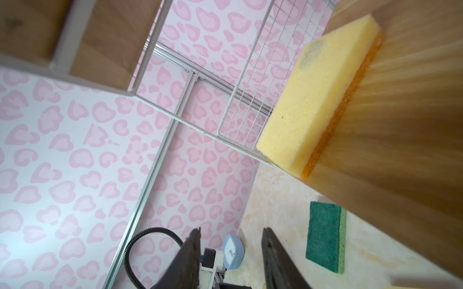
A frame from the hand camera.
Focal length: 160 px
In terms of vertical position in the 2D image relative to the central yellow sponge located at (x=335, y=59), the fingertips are further down.
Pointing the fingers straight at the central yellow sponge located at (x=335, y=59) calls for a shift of 81 millimeters right and 87 millimeters up.
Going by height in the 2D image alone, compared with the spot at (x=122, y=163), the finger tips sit lower.
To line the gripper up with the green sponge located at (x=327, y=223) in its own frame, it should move 203 millimeters right and 198 millimeters down.
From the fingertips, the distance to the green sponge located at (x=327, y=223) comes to 329 millimeters.
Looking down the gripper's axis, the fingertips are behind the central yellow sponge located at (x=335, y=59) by 74 millimeters.
